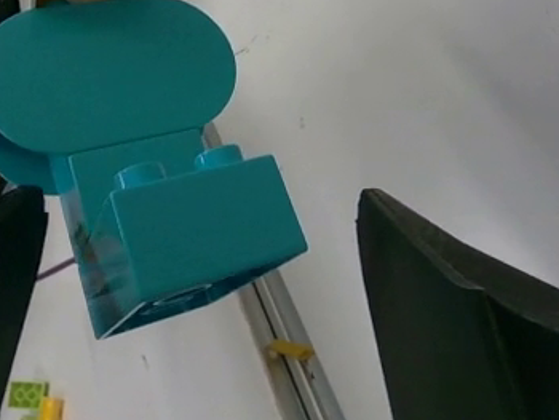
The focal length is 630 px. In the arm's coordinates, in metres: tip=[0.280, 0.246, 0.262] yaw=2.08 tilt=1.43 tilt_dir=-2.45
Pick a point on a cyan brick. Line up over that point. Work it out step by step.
Cyan brick: at (186, 227)
Going straight down, the gripper lands at: (198, 198)
Gap right in the picture ~ 0.030 m
Gap up in the picture ~ -0.019 m
Picture right, in the arm's axes = (cos(yaw), sin(yaw)) = (cos(2.08), sin(2.08)) = (-0.487, 0.873)
Picture up, in the arm's axes = (-sin(yaw), cos(yaw)) = (-0.873, -0.487)
Move = gap right * picture right + gap up * picture up = 0.030 * (-0.487, 0.873) + (-0.019) * (-0.873, -0.487) = (0.002, 0.035) m
Target = tip + move = (0.280, 0.246) + (0.002, 0.035) = (0.282, 0.281) m
Length of the move = sqrt(0.002**2 + 0.035**2) = 0.035 m
Lined up before moving (within 0.02 m)? 0.035 >= 0.02, so no
